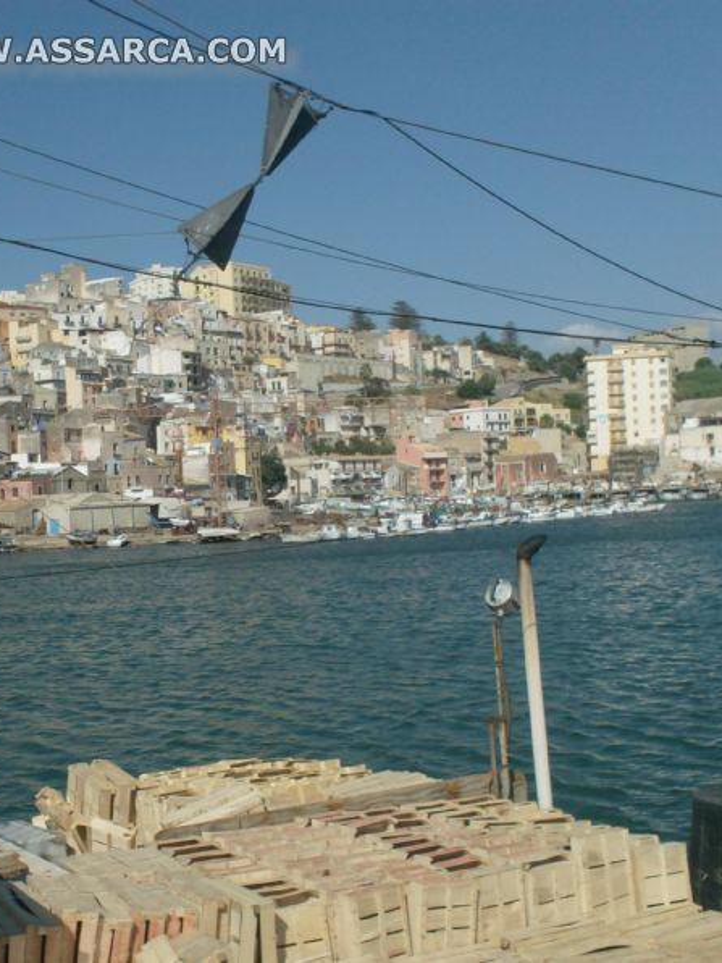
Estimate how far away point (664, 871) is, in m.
5.879
